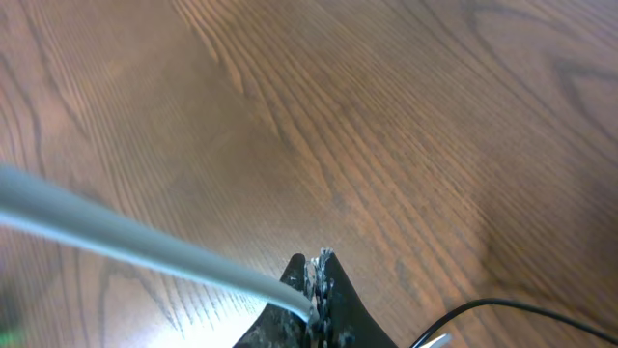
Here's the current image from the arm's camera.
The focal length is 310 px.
If you measured from the camera, would the spot at pixel (196, 81) or the spot at pixel (262, 211) be closer?

the spot at pixel (262, 211)

If you measured from the camera, would the spot at pixel (26, 294) or the spot at pixel (564, 317) be closer?

the spot at pixel (564, 317)

If you measured from the camera, would the spot at pixel (392, 210) or the spot at pixel (313, 35) be closer?

the spot at pixel (392, 210)

What's the distance to the spot at pixel (377, 311) from the camera position? Roughly is fine.

about 25 cm

What distance separates the spot at pixel (262, 211) from the spot at pixel (564, 317)? Roughly is fine.

about 25 cm

